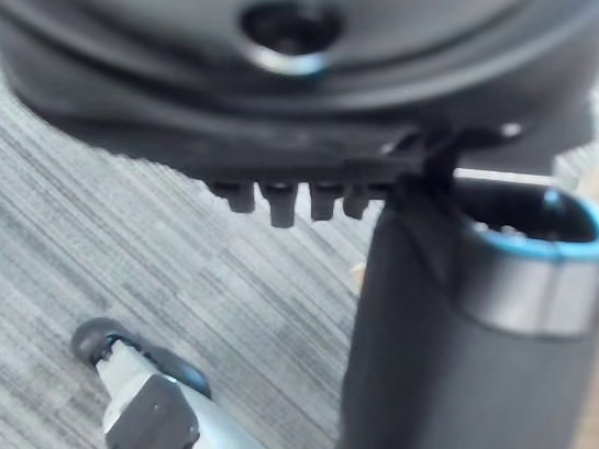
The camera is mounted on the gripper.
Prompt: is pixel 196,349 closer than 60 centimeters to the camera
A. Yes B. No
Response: A

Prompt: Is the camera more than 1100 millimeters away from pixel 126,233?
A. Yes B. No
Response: B

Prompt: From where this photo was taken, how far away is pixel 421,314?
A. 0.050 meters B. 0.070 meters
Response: A

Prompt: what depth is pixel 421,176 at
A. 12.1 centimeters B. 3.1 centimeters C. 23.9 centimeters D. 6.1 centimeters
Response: D

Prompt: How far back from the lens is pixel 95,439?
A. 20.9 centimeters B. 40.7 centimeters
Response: B

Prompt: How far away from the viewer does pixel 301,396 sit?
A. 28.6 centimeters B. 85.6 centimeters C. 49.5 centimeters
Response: C

